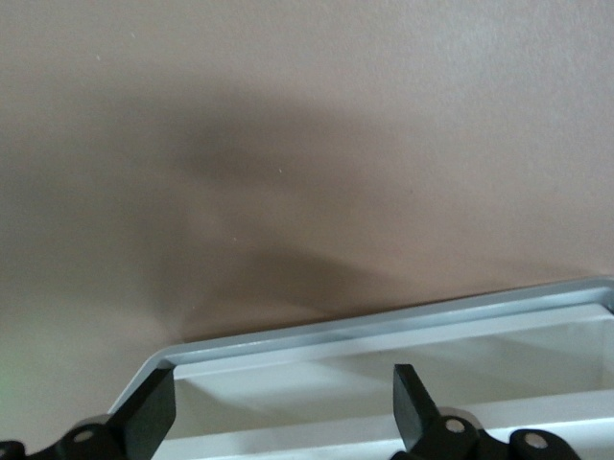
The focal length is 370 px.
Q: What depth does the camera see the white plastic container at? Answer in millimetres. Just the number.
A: 194
